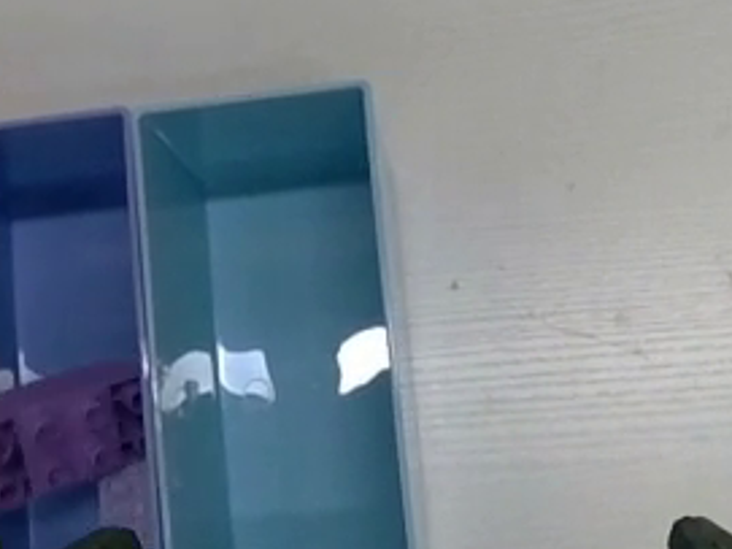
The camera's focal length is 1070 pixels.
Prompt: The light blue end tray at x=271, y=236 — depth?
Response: 397 millimetres

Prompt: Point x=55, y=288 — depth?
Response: 403 millimetres

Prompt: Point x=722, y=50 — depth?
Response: 397 millimetres

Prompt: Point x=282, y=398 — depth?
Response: 383 millimetres

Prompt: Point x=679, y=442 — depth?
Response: 367 millimetres

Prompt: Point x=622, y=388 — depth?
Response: 373 millimetres

